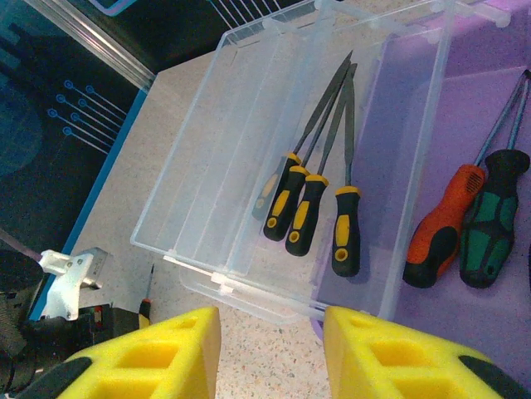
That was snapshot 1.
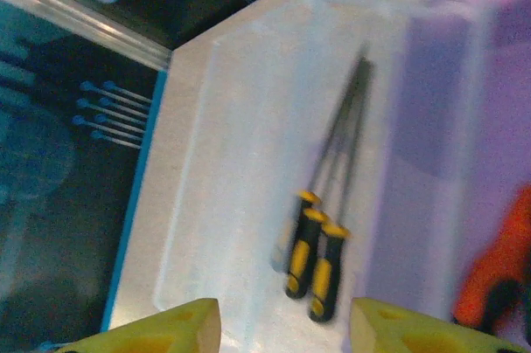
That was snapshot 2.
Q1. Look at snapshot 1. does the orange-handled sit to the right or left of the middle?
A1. right

